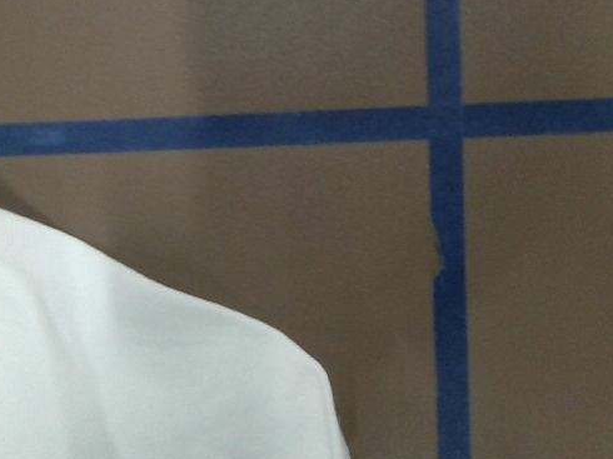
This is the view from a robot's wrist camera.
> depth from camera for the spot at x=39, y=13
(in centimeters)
17.2 centimeters
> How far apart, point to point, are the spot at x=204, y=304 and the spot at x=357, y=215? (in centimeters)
5.4 centimeters
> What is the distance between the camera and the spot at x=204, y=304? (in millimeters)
175 millimeters
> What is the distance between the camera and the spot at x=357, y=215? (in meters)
0.178 meters
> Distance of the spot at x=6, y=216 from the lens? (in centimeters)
17.4 centimeters
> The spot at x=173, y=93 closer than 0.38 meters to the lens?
yes
